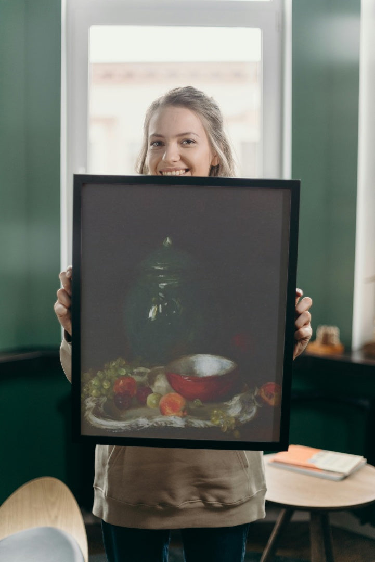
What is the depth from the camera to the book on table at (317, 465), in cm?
187.0
